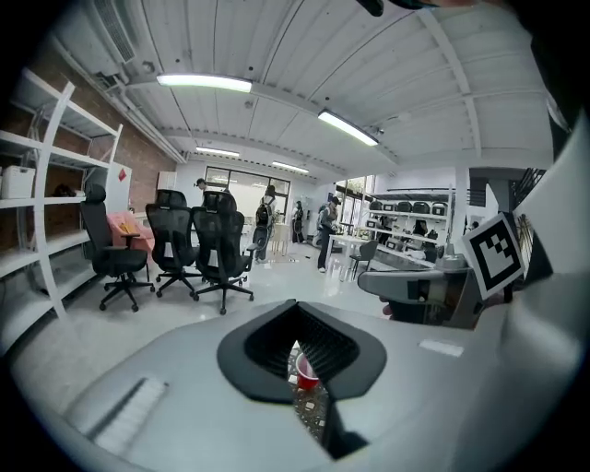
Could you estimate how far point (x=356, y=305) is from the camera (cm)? 164.8 centimeters
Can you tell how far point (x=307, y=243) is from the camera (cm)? 515.2 centimeters
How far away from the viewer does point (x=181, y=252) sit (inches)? 48.3 inches
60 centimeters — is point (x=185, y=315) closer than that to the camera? No
